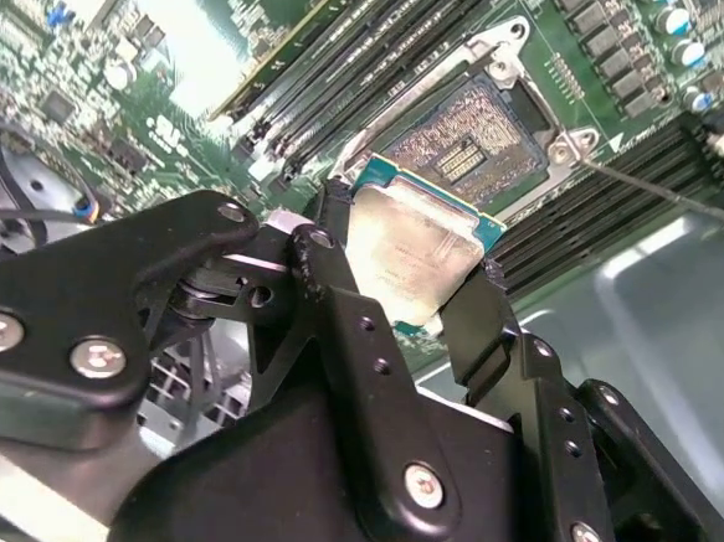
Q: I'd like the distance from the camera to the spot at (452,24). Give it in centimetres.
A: 18.4 centimetres.
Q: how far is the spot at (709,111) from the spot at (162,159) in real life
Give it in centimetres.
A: 23.3 centimetres.
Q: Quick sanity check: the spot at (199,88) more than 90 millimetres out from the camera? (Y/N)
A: Y.
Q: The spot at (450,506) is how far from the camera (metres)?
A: 0.060 metres.
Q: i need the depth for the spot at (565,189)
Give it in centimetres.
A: 22.1 centimetres.
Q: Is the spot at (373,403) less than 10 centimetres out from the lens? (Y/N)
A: Y.
